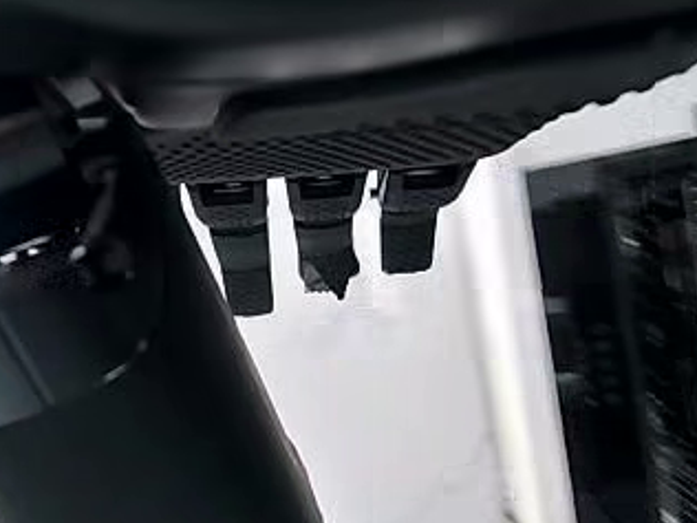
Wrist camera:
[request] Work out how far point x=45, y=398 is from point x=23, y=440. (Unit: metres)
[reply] 0.006 m.
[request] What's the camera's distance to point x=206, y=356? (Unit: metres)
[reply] 0.065 m.
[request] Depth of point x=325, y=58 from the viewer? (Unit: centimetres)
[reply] 5.4 cm.
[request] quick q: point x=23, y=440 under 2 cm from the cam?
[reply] No.
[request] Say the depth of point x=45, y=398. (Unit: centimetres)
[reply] 5.7 cm.
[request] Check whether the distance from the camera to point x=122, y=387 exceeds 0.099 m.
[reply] No.
